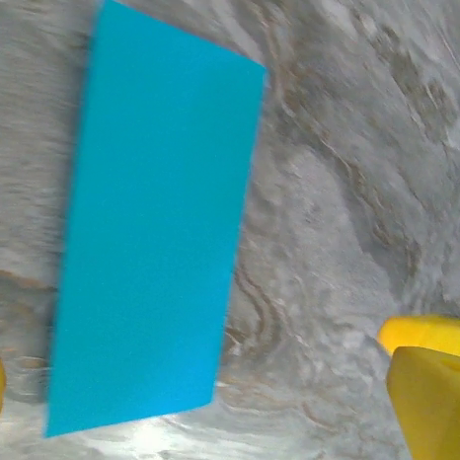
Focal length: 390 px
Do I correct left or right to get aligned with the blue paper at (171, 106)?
For the blue paper at (171, 106), it's left.
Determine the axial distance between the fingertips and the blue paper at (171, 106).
Roughly 12.9 cm.
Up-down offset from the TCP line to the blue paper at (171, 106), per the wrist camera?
Moving 4.2 cm up aligns it.
